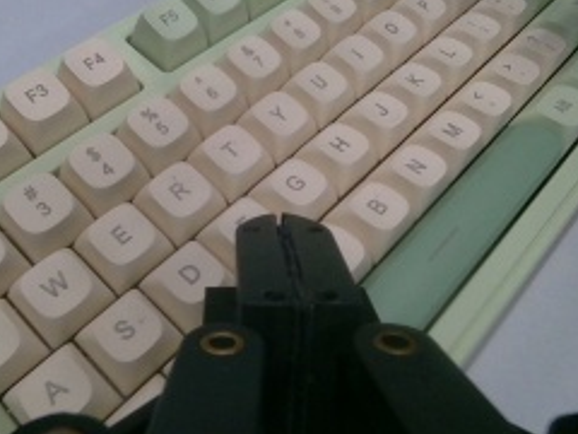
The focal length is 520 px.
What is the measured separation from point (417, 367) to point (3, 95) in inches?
4.80

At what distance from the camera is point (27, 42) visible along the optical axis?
7.62 inches

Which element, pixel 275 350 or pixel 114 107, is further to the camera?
pixel 114 107

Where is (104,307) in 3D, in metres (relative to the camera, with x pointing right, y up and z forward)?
(-0.043, -0.021, 0.116)

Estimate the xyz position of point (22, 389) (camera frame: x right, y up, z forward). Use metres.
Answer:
(-0.055, -0.036, 0.100)

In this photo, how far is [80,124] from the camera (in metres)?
0.140

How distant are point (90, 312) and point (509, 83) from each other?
14.5 cm

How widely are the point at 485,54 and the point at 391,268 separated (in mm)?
95

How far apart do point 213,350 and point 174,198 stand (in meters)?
0.068

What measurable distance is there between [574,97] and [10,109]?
16.8cm

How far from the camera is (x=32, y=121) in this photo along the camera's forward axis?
0.130m

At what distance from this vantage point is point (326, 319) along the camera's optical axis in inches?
3.05

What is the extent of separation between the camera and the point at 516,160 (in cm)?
15.7

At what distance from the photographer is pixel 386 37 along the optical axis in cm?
17.8

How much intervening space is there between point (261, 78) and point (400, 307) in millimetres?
77

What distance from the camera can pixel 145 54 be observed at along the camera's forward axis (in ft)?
0.522

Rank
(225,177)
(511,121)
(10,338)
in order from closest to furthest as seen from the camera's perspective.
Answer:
(10,338), (225,177), (511,121)

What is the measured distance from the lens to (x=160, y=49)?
15.6 centimetres

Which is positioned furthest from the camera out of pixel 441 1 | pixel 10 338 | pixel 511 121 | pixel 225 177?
pixel 441 1

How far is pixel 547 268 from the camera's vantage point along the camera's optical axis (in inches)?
6.67

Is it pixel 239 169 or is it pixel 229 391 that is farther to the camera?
pixel 239 169

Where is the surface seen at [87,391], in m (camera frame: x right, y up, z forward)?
(-0.041, -0.036, 0.102)

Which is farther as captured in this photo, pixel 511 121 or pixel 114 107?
pixel 511 121
